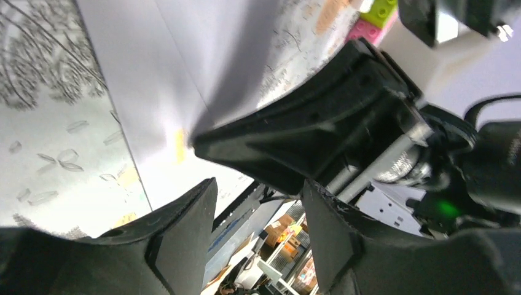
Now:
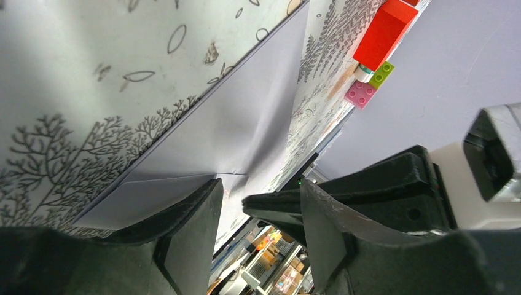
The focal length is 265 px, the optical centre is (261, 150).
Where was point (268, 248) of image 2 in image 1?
[289, 240]
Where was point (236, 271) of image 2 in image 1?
[249, 259]
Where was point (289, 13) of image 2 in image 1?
out of view
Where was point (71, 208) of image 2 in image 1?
out of view
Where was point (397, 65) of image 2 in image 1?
hidden
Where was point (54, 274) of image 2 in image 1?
on the gripper
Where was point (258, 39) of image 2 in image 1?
out of view
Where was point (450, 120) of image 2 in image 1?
[475, 78]
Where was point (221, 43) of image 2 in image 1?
out of view
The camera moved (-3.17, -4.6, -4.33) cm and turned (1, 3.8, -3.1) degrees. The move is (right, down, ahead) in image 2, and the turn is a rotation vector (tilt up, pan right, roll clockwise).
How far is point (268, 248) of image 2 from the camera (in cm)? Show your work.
In image 1: (289, 240)
Lens distortion: small
Corrected for the turn = (289, 240) rotated by (-1, -3.8, 3.1) degrees = (266, 246)
Shift in x = 266 - 268 = -2 px, too small to triangulate
Estimated depth ~ 397.2 cm
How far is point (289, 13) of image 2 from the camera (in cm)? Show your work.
In image 1: out of view, so can't triangulate
Estimated depth ~ 9.6 cm
